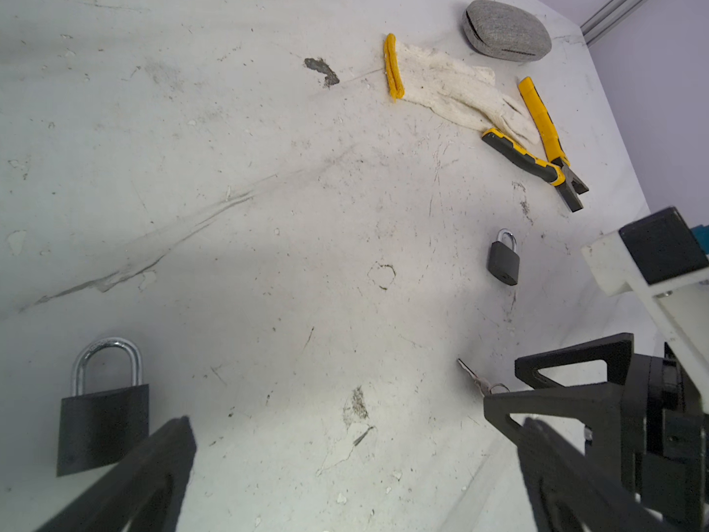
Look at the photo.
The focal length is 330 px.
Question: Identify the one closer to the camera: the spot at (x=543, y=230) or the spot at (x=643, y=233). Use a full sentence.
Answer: In this photo, of the spot at (x=543, y=230) and the spot at (x=643, y=233), the one closer to the camera is the spot at (x=643, y=233).

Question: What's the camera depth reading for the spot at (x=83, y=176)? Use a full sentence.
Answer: From where the picture was taken, the spot at (x=83, y=176) is about 0.176 m away.

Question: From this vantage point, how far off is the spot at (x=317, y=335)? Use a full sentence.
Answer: Seen from the camera, the spot at (x=317, y=335) lies at a depth of 0.215 m.

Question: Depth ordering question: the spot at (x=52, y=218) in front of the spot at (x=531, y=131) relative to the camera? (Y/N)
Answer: Y.

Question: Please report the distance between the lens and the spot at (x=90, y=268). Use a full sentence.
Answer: Looking through the camera, the spot at (x=90, y=268) is about 0.169 m away.

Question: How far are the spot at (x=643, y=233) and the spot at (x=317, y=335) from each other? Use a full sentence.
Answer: The estimated distance from the spot at (x=317, y=335) to the spot at (x=643, y=233) is 0.186 m.

